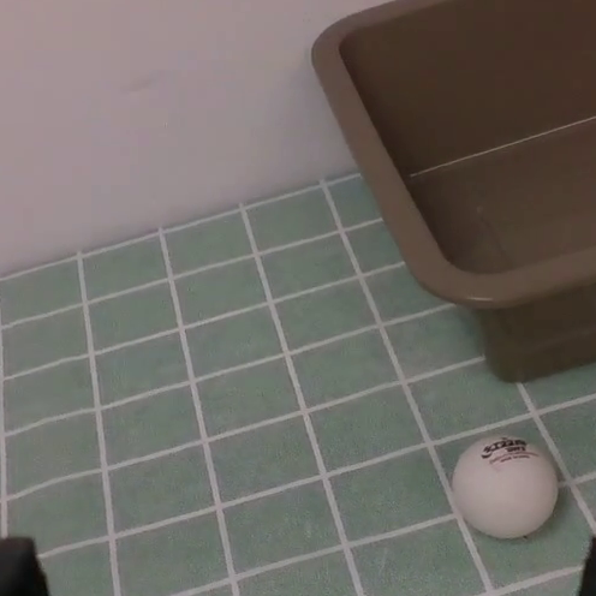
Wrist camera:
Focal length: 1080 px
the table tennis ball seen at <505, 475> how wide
3.9 cm wide.
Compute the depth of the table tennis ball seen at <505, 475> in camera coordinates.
It's roughly 40.9 cm from the lens.
